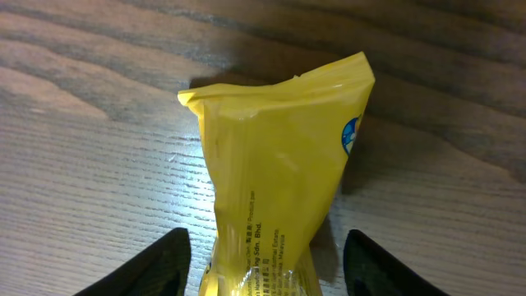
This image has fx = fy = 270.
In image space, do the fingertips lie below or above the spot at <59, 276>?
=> above
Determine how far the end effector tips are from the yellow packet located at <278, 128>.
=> about 44 mm
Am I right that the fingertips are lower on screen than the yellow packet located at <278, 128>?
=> yes
